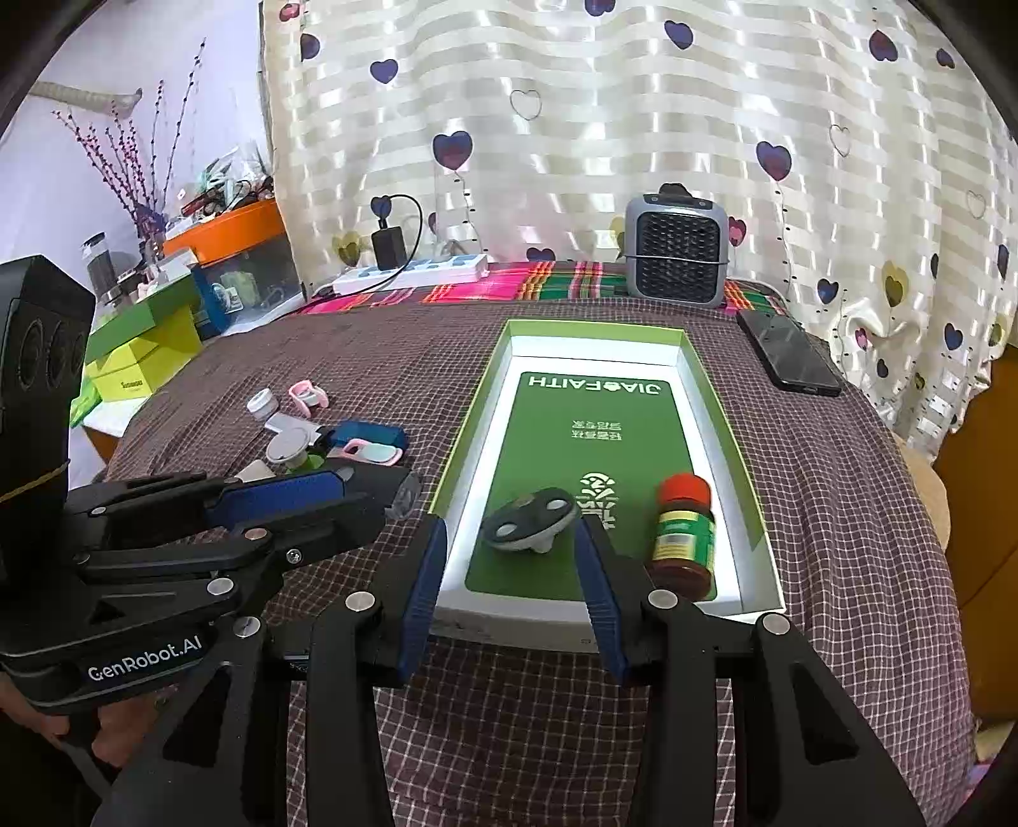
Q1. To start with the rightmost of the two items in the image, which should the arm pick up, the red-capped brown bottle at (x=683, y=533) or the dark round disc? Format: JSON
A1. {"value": "the red-capped brown bottle"}

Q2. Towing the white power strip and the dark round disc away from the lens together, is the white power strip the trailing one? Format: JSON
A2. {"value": "no"}

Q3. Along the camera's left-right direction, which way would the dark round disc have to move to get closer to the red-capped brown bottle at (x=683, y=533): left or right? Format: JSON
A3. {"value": "right"}

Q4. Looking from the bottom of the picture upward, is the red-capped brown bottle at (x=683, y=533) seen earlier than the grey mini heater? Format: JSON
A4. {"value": "yes"}

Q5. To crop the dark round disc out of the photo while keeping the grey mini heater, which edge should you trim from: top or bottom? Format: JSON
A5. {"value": "bottom"}

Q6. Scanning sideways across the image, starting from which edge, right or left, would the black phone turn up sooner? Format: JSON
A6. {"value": "right"}

